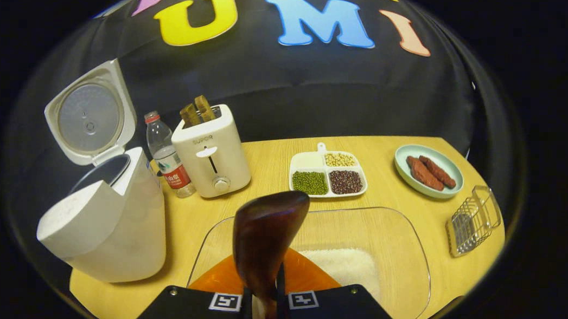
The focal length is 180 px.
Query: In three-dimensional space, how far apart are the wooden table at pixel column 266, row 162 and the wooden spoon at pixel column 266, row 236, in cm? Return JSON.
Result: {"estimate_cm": 38.4}
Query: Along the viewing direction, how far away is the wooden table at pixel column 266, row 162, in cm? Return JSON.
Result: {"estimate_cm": 44.4}
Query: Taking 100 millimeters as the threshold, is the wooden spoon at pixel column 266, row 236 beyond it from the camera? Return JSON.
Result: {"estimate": false}
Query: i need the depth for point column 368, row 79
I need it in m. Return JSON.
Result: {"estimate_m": 0.508}
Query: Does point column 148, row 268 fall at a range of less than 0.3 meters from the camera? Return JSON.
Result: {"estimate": true}
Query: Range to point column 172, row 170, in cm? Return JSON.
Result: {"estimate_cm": 28.9}
